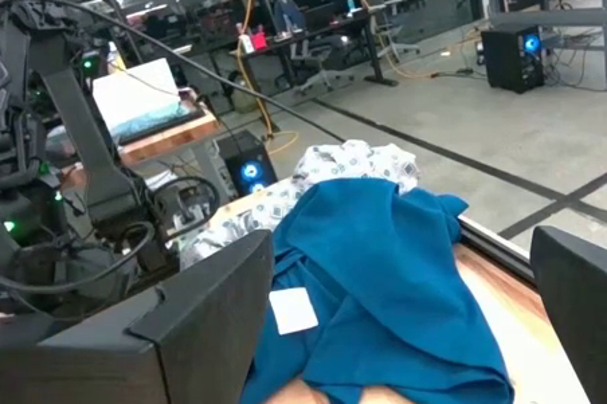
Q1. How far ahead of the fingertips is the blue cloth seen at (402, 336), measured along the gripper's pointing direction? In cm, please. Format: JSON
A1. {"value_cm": 25.5}

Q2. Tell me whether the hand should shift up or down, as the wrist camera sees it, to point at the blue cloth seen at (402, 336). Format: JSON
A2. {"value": "down"}

